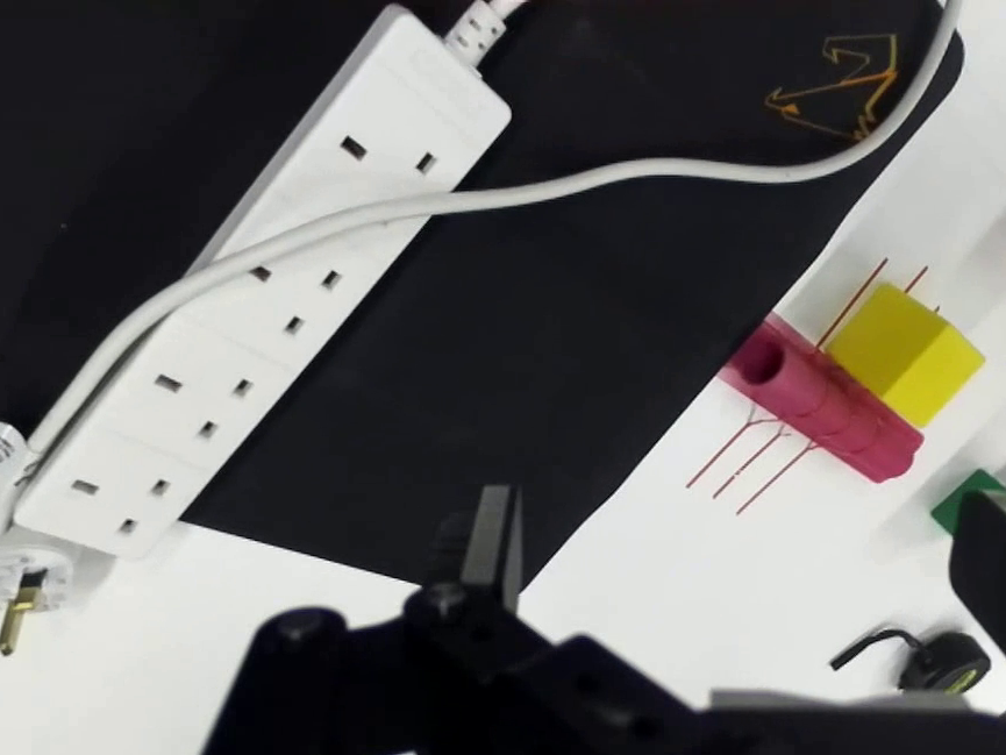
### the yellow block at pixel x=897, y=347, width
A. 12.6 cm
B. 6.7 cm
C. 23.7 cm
B

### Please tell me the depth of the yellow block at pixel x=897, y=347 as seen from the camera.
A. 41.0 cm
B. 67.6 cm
A

